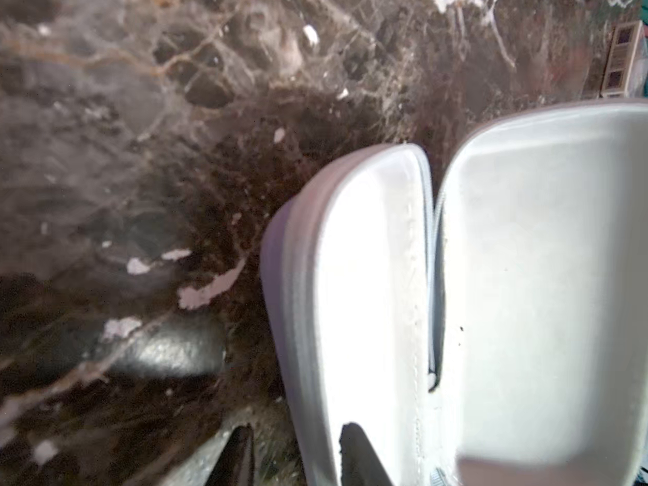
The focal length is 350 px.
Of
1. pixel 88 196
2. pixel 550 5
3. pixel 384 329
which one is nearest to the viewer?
pixel 88 196

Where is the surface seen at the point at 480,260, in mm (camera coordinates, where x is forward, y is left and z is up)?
(150, -63, -7)

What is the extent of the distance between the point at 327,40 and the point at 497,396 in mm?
159

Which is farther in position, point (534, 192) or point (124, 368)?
point (534, 192)

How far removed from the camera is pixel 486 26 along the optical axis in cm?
17.7

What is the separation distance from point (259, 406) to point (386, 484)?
0.164ft

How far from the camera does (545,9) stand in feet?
0.748

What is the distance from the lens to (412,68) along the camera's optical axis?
140 millimetres

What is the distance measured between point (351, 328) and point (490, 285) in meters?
0.072

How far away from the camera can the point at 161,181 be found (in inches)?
3.04

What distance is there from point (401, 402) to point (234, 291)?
0.083m

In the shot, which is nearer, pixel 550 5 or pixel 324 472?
pixel 324 472

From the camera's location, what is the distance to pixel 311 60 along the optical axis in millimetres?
103

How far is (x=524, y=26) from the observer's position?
0.209 meters

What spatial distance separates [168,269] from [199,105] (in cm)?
3.8

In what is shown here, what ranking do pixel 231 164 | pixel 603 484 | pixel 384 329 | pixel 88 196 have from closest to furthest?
pixel 88 196 < pixel 231 164 < pixel 384 329 < pixel 603 484

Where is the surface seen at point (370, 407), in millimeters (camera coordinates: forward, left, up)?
(130, -16, -56)

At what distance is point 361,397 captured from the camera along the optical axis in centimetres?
12.5

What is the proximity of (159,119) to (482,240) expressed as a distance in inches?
4.97

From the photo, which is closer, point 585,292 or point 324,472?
point 324,472

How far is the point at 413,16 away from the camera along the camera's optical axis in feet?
0.443

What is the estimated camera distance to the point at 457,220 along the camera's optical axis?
0.143 meters

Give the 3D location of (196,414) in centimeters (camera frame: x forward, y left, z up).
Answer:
(9.3, 3.5, -4.4)
